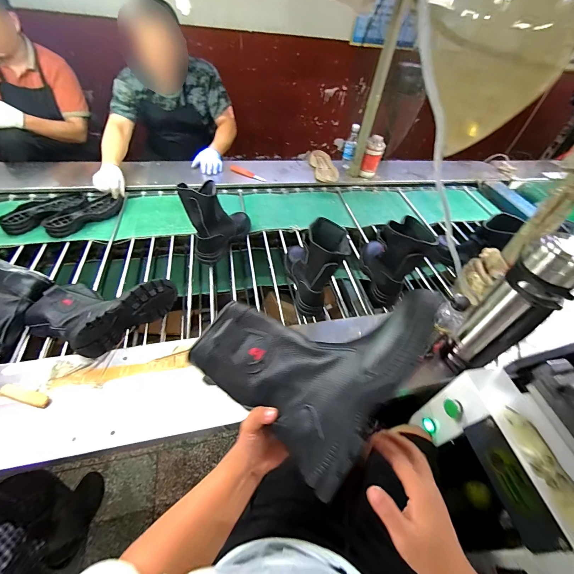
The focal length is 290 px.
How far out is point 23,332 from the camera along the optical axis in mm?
773

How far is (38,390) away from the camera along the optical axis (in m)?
0.657

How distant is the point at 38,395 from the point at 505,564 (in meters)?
1.042

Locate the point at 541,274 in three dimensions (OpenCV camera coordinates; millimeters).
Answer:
(506, -25, 553)

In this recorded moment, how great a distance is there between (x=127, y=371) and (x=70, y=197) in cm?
84.2

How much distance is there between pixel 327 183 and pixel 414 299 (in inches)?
47.28

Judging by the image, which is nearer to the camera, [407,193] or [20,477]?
[20,477]

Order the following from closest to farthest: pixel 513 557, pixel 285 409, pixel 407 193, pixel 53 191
pixel 285 409
pixel 513 557
pixel 53 191
pixel 407 193

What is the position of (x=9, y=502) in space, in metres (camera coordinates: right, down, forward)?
(-0.650, 0.507, 0.682)

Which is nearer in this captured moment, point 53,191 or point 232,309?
point 232,309

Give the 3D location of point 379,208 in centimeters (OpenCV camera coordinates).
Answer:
(44.9, -37.8, 137.8)

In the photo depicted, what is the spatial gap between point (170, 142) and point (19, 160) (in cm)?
67.9

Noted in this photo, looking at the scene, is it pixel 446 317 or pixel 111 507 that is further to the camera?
pixel 111 507

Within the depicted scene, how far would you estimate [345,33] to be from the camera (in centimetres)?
218.3

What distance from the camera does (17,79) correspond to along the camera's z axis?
1.244 m

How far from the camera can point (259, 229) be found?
3.922 ft

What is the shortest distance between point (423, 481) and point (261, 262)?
1180 millimetres

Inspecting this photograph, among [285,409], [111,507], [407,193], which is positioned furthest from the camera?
[407,193]

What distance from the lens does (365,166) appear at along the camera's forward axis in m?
1.463

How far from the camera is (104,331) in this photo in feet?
2.364

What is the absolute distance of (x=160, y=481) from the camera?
1.142 m

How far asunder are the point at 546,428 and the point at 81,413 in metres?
0.977

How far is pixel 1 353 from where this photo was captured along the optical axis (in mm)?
736
